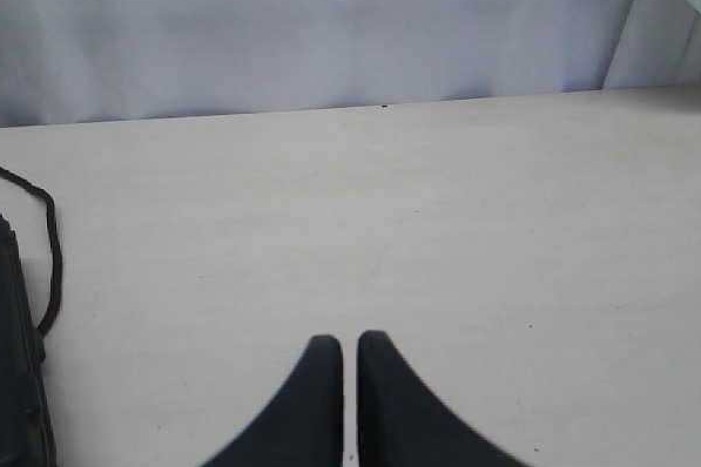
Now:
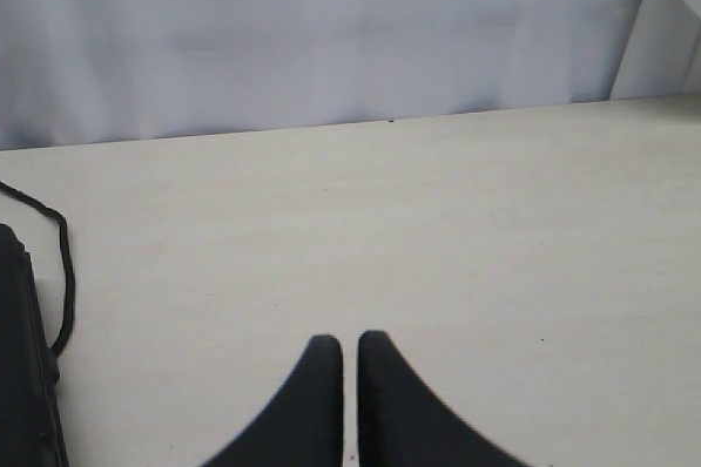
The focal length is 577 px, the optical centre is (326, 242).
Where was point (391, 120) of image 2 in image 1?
[385, 105]
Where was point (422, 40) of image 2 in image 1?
[417, 25]
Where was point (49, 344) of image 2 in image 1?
[35, 324]
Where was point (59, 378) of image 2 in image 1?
[45, 357]
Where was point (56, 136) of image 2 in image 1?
[43, 115]
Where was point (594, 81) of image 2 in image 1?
[589, 70]
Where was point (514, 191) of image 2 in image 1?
[507, 179]
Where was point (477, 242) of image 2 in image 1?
[469, 228]
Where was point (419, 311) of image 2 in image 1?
[410, 296]
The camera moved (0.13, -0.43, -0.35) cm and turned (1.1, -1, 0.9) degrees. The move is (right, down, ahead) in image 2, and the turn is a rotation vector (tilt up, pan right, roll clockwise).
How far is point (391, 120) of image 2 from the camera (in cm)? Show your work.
Same point in image 1: (385, 105)
Lens distortion: small
With the camera's turn undone = (385, 105) rotated by (-1.1, 1, -0.9) degrees = (393, 115)
Disparity in y = 115 - 120 = -5 px, too small to triangulate
Depth ≈ 73.4 cm
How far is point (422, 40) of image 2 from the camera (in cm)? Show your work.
Same point in image 1: (417, 25)
Lens distortion: small
With the camera's turn undone = (417, 25) rotated by (-1.1, 1, -0.9) degrees = (423, 35)
Disparity in y = 35 - 40 = -5 px, too small to triangulate
Depth ≈ 67.3 cm
